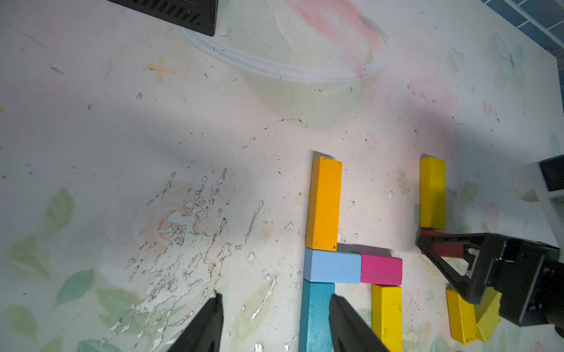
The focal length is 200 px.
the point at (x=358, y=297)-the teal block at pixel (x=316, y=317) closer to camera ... The teal block at pixel (x=316, y=317).
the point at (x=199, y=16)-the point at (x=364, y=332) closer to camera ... The point at (x=364, y=332).
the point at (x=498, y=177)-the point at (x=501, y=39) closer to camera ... The point at (x=498, y=177).
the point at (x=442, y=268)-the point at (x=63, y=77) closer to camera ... The point at (x=63, y=77).
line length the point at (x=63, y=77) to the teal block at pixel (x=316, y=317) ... 28.7 centimeters.
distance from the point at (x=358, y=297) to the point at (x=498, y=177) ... 33.9 centimeters.
